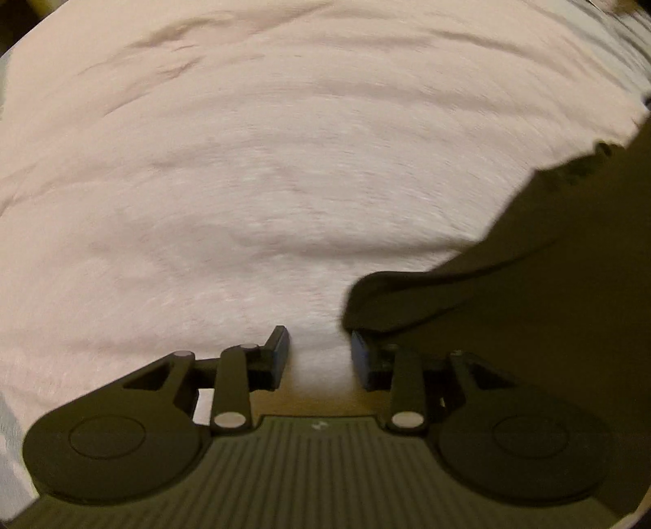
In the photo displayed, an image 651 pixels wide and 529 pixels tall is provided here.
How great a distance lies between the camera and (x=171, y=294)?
0.555 feet

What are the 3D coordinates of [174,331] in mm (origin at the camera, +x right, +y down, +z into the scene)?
(-91, 37, 164)

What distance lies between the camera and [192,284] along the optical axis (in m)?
0.17

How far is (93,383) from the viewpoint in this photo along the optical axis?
0.534 feet

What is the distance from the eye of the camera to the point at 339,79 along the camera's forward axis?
189 millimetres

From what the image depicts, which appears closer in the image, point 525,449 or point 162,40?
point 525,449

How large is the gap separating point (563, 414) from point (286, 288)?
0.14 metres

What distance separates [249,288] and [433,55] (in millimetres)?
229

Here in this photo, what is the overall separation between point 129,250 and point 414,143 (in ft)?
0.67

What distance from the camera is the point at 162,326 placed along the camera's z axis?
165 mm

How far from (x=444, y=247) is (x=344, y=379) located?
3.58 inches

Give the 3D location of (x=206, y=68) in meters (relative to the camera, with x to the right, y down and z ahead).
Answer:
(-0.101, -0.170, 0.199)

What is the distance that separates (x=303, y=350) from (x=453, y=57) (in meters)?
0.25

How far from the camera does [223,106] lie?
0.19m

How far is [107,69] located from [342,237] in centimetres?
31.9

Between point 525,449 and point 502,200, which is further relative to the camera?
point 502,200

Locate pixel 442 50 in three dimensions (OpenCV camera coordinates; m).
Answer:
(0.098, -0.186, 0.190)

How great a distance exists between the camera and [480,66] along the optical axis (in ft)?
0.61

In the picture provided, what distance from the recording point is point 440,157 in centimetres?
17.2

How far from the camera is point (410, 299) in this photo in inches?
5.90
